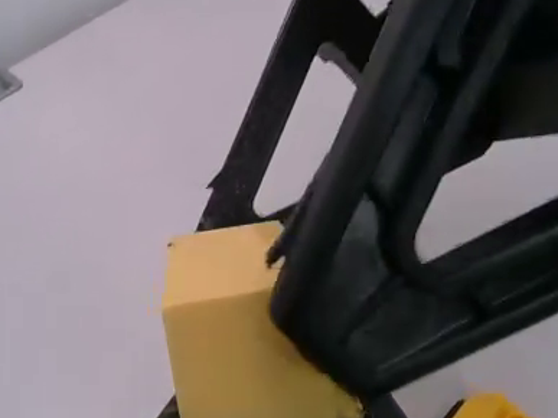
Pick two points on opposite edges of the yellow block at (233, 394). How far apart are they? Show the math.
True span ≈ 1.8 cm
Opposite edges: (177, 405), (327, 377)
Apparent span = √((327 − 177)² + (405 − 377)²) = 153 px
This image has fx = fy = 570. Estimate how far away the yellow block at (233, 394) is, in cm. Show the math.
Distance = focal length × true span / apparent span = 570 × 1.8 / 153 = 6.7 cm
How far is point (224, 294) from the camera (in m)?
0.06
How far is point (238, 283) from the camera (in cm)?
6.5
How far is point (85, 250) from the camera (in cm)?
33.1
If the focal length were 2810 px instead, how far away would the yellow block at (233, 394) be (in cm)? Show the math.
Distance = focal length × true span / apparent span = 2810 × 1.8 / 153 = 33.1 cm
